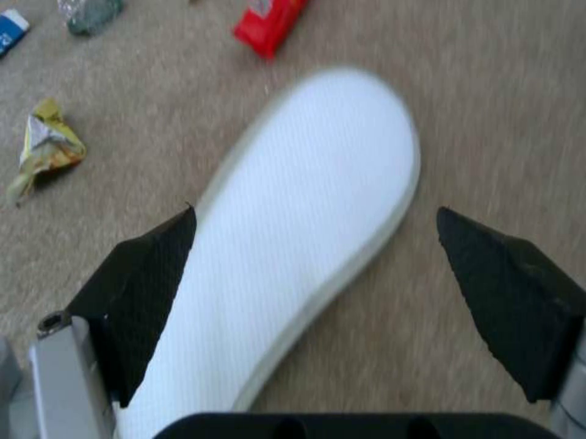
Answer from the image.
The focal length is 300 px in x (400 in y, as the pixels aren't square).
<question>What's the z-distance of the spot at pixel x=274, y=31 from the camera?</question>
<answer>It's roughly 31.7 cm from the lens.</answer>
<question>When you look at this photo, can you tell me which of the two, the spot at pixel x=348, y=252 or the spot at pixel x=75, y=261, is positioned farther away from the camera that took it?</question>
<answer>Looks like the spot at pixel x=75, y=261.</answer>
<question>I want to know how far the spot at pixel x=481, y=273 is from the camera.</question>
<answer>I'd say 9.4 cm.</answer>
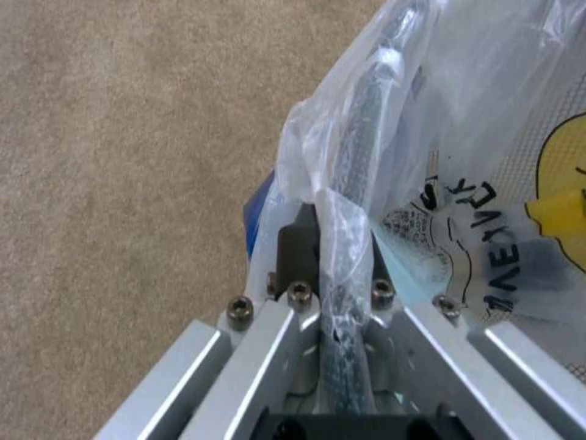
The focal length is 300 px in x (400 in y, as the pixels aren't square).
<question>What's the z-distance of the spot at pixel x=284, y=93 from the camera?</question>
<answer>It's roughly 45.6 cm from the lens.</answer>
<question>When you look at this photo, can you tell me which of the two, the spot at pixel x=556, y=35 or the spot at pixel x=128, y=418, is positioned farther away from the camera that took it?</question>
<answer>Looks like the spot at pixel x=556, y=35.</answer>
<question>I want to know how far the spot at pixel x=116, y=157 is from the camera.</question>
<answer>I'd say 36.4 cm.</answer>
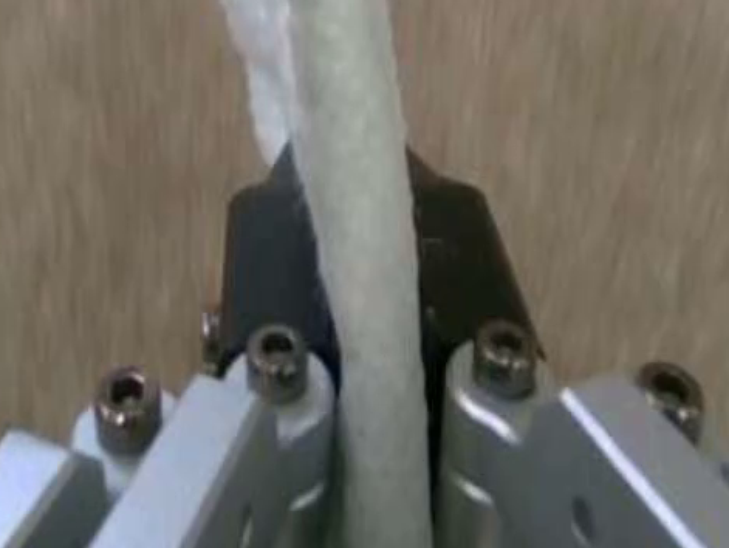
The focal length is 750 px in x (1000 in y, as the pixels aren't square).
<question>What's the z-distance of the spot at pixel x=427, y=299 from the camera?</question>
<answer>It's roughly 11.1 cm from the lens.</answer>
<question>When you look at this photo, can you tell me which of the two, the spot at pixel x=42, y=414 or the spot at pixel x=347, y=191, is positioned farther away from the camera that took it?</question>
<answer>Looks like the spot at pixel x=42, y=414.</answer>
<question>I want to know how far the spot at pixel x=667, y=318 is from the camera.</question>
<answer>I'd say 21.4 cm.</answer>
